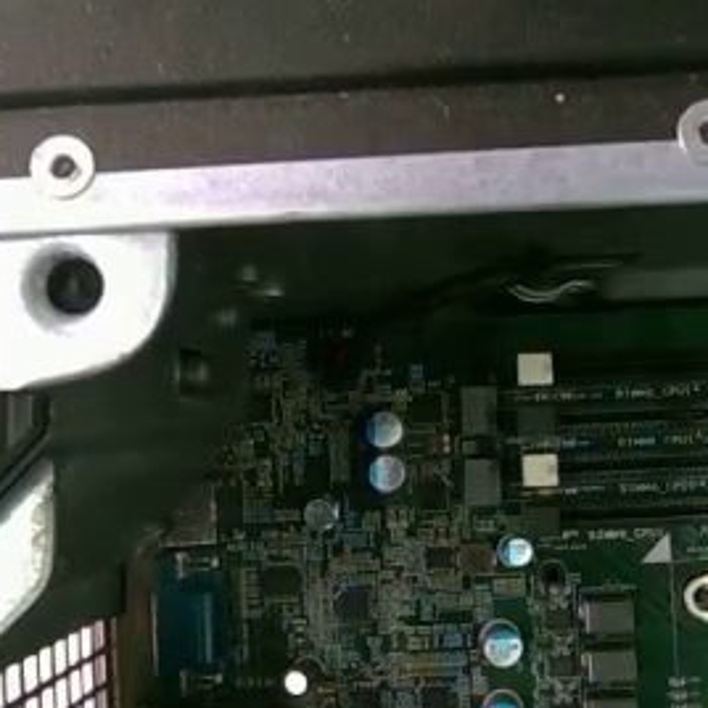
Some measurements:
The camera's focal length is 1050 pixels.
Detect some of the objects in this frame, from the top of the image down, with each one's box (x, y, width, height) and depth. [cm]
cylindrical capacitor: [365, 409, 39, 40], 22.5 cm
cylindrical capacitor: [367, 454, 40, 40], 22.2 cm
cylindrical capacitor: [301, 497, 40, 37], 22.7 cm
cylindrical capacitor: [497, 536, 37, 35], 22.5 cm
cylindrical capacitor: [478, 618, 48, 50], 21.9 cm
cylindrical capacitor: [283, 660, 37, 40], 20.9 cm

